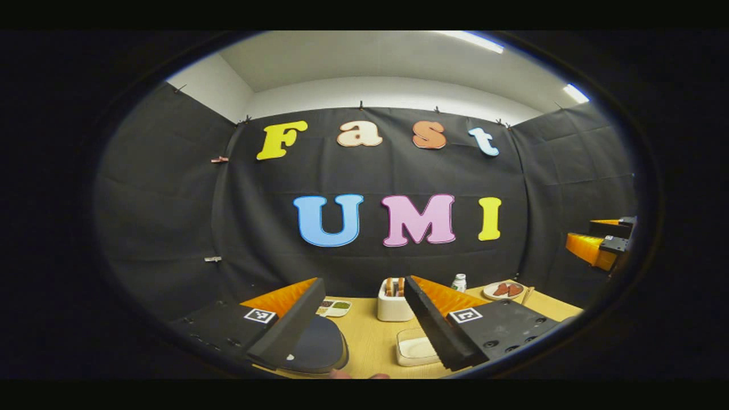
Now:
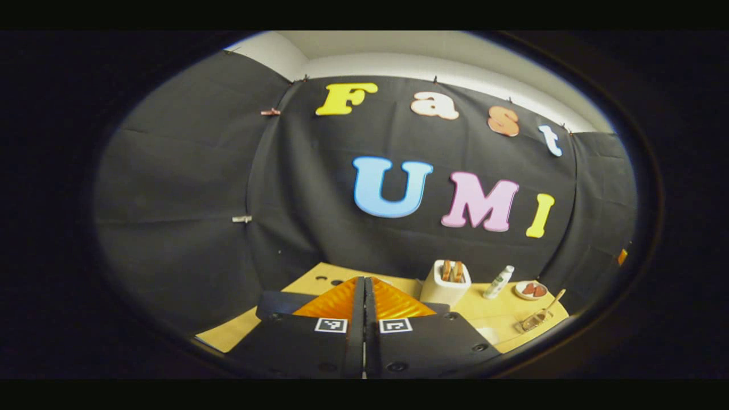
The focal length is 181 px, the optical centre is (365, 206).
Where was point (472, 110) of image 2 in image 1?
[396, 130]
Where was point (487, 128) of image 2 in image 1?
[413, 146]
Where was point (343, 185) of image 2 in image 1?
[290, 224]
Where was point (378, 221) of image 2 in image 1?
[327, 251]
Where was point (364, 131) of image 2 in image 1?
[298, 171]
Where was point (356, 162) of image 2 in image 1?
[296, 201]
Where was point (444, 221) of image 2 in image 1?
[386, 243]
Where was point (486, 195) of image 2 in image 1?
[421, 212]
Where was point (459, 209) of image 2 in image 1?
[397, 230]
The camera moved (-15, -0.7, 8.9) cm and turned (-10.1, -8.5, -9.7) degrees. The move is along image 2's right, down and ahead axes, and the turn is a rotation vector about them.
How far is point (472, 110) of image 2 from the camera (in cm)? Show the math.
In image 1: (396, 130)
Lens distortion: too large to triangulate
Depth by eye ≈ 65.2 cm
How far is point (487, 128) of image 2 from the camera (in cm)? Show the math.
In image 1: (413, 146)
Lens distortion: too large to triangulate
Depth by eye ≈ 65.2 cm
